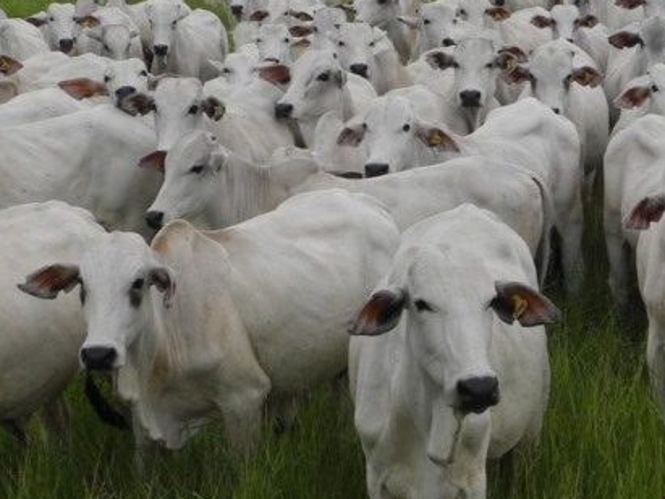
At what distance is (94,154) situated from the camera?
835 cm

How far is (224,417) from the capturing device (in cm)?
576

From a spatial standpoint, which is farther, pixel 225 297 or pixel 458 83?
pixel 458 83

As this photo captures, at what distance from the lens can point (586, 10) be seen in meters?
15.1

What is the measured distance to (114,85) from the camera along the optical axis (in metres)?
9.52

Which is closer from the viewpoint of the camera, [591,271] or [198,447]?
[198,447]

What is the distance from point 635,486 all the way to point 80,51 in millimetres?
9611

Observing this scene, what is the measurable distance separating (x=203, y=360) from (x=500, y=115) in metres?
3.69

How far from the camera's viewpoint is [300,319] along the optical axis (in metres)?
5.91

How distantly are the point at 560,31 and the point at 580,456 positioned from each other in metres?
8.01

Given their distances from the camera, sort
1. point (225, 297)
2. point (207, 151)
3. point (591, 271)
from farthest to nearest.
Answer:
1. point (591, 271)
2. point (207, 151)
3. point (225, 297)

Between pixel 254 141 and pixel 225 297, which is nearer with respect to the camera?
pixel 225 297

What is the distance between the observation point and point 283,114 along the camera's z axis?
959cm

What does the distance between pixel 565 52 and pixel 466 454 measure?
5.68m

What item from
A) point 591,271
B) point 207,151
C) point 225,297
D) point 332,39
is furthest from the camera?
point 332,39

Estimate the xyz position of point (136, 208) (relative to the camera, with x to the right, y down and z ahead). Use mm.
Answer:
(-1165, -251, 8443)

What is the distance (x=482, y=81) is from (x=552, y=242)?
1309 mm

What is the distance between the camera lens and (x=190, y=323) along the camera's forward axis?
5.62 m

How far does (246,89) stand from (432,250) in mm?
5746

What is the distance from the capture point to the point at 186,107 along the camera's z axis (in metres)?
8.20

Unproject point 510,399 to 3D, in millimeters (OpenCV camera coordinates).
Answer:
(643, 543, 4937)

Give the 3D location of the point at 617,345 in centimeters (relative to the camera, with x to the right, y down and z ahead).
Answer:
(147, 50, 698)

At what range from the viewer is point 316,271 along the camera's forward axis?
19.7ft
